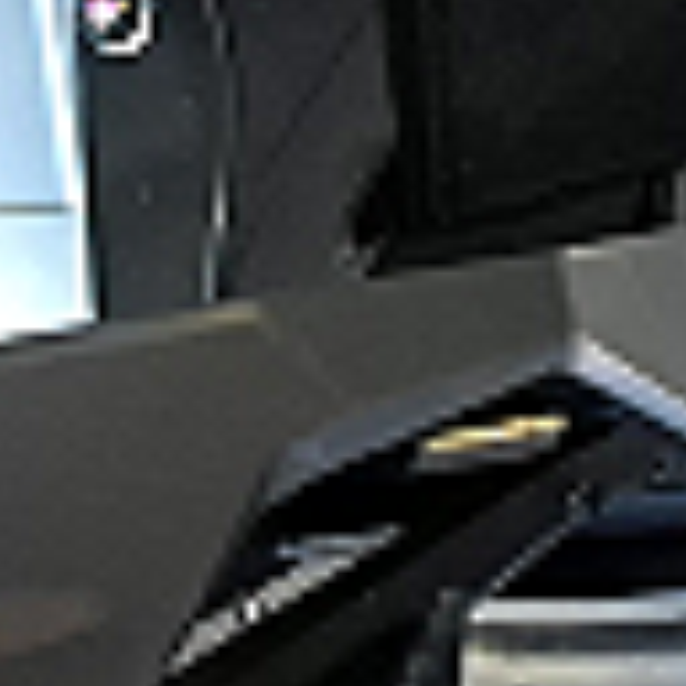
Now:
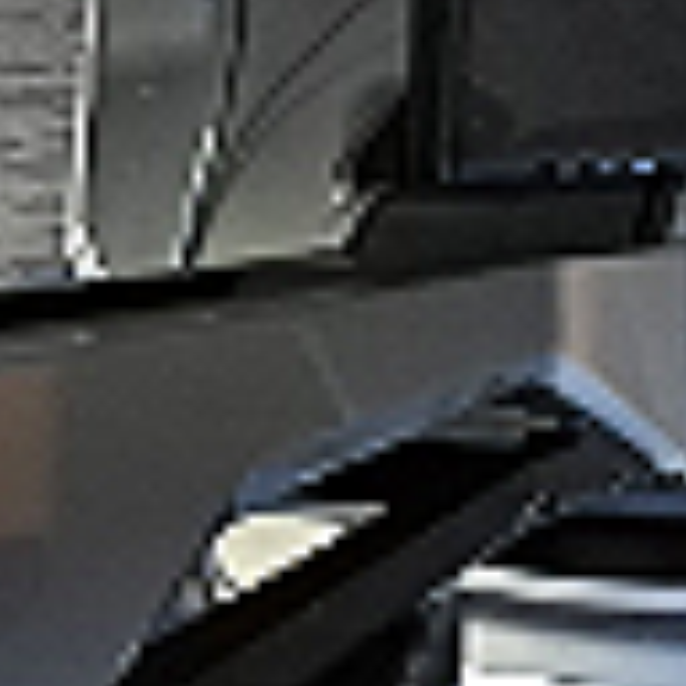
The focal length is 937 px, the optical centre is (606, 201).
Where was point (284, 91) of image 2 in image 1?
[276, 164]
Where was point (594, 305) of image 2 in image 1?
[603, 291]
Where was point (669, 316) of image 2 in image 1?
[682, 291]
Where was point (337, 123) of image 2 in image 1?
[332, 187]
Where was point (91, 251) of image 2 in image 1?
hidden
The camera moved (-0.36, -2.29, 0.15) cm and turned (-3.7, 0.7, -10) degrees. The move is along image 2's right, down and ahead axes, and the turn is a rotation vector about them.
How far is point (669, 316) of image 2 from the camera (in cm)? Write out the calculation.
Same point in image 1: (682, 291)
Lens distortion: small
With the camera's turn undone = (682, 291) rotated by (3.7, -0.7, 10) degrees = (659, 241)
Disparity in y = 241 − 316 = -75 px
Pixels from centre = 241 − 201 = 40 px
Depth = (focal length × move down − pixels from centre × move ahead) / disparity = (937 × (-2.29) − 40 × 0.15) / (-75) = (-2145.73 − 6) / (-75) = -2151.73 / (-75) = 28.7 cm
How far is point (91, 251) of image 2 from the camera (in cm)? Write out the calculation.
Same point in image 1: hidden, so can't triangulate
Estimated depth ≈ 54.2 cm
